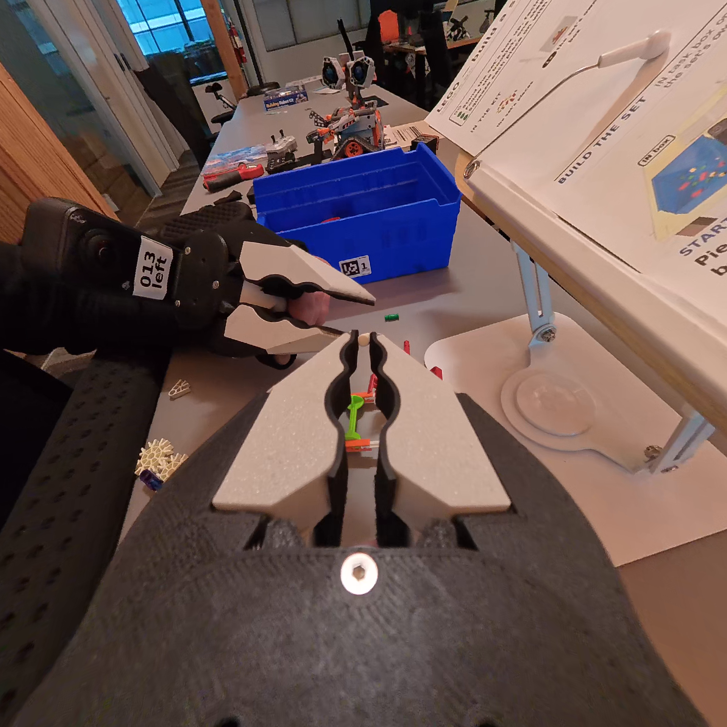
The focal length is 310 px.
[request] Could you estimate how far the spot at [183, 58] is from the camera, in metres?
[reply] 4.930 m
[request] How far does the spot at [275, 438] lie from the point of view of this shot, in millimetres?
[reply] 78 mm
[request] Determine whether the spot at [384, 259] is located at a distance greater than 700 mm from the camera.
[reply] No
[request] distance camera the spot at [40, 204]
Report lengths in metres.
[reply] 0.152 m
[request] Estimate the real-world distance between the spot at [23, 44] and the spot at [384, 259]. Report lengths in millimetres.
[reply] 4485 mm
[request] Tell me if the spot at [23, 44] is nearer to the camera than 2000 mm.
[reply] No
